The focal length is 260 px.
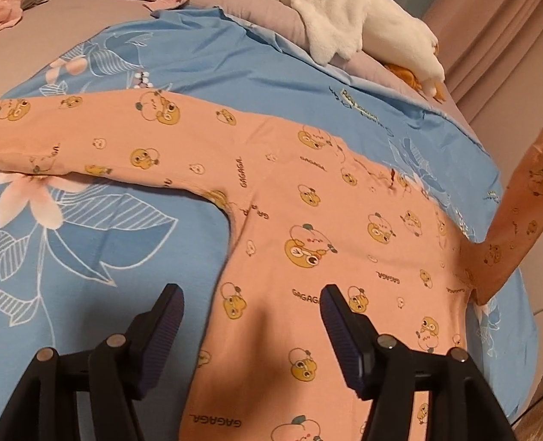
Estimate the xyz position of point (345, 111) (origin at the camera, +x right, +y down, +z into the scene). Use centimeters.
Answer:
(13.3, -19.4, 42.8)

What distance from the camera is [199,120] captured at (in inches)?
10.13

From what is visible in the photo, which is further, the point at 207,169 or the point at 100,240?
the point at 207,169

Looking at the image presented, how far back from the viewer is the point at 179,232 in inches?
7.41

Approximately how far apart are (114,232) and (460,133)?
34.00 inches

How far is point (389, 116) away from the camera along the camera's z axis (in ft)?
1.750

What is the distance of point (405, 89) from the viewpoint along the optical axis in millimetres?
545

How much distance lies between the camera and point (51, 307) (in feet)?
0.387

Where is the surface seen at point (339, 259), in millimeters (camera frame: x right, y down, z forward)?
(63, 35, 236)

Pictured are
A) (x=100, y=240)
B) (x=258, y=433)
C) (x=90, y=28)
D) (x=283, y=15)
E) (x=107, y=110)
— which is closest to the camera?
(x=258, y=433)

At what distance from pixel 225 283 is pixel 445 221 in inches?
15.56

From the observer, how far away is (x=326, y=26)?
0.474 metres

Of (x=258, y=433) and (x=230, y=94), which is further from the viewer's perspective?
(x=230, y=94)

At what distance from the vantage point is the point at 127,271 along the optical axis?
15.6cm

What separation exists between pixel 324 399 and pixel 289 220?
15.4 centimetres

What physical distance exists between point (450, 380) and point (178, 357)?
147mm

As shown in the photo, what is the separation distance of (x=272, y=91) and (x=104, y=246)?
30.5 centimetres

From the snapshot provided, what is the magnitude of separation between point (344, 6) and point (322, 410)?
2.401 ft

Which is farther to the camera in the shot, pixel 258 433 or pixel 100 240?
pixel 100 240

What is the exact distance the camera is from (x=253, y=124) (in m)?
0.291

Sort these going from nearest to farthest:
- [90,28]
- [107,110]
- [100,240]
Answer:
[100,240], [107,110], [90,28]

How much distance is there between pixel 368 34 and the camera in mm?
527

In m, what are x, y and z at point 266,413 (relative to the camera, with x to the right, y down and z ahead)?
(-0.001, 0.125, 0.137)
